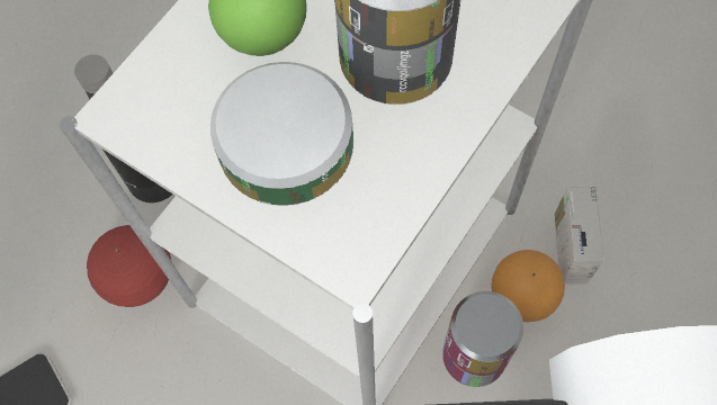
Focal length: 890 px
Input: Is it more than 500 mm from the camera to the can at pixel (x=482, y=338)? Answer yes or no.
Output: Yes.
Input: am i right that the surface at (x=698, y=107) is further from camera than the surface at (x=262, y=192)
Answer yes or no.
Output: Yes.
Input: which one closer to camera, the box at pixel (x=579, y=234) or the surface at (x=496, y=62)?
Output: The surface at (x=496, y=62).
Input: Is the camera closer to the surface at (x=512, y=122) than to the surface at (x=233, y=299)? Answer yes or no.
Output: Yes.
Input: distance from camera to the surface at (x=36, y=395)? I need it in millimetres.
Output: 895 mm.
